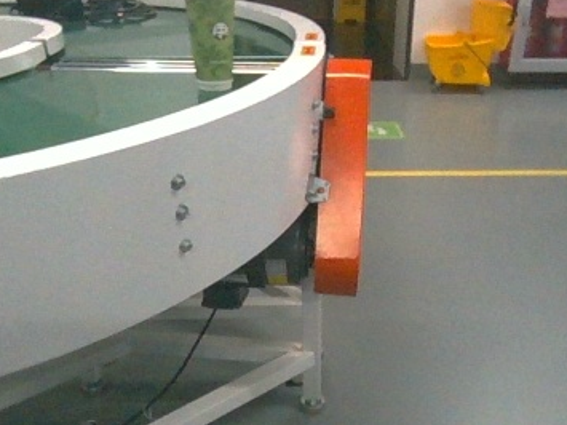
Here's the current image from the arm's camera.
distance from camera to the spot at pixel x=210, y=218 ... 88.2 cm
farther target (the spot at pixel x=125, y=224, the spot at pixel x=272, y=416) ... The spot at pixel x=272, y=416
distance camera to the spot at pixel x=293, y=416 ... 151.2 cm
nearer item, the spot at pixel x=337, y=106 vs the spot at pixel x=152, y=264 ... The spot at pixel x=152, y=264
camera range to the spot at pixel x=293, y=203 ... 107.6 cm
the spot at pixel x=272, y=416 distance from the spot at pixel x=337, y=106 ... 76.3 cm
